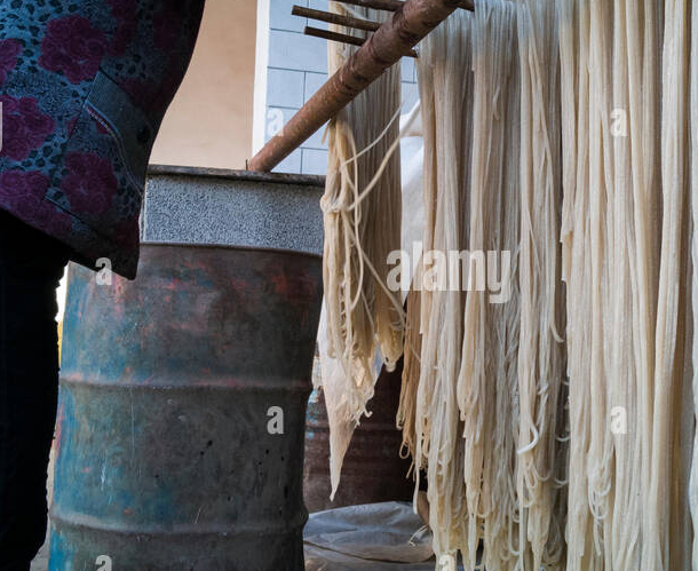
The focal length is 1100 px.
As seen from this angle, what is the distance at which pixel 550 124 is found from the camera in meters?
1.93

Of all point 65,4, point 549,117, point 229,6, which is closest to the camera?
point 65,4

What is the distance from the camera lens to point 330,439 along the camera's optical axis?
3.87 metres

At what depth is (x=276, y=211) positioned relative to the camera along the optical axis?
2876 mm

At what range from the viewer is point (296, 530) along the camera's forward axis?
2.94 metres

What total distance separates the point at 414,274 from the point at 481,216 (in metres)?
0.56

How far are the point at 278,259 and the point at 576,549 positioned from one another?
144 centimetres

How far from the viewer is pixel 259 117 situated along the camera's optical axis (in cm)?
482

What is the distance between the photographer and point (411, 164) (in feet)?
9.58

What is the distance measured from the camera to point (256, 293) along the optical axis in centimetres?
286

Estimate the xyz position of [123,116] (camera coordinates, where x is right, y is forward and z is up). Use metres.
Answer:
(-0.32, 1.63, 0.24)

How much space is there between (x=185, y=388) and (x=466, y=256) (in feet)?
3.25

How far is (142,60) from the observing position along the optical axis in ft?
5.41

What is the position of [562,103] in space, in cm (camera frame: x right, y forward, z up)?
(36, 184, 31)

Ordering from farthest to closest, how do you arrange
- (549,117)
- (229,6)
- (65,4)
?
(229,6)
(549,117)
(65,4)

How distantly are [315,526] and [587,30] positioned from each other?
2.52 m

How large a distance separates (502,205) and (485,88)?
8.7 inches

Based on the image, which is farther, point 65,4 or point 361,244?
point 361,244

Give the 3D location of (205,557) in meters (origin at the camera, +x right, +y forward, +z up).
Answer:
(-0.36, 2.77, -0.68)

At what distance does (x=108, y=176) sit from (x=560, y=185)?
0.78 m

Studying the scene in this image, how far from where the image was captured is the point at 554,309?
188 cm

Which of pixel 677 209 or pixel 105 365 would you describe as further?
pixel 105 365

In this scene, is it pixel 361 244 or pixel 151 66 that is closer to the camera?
pixel 151 66
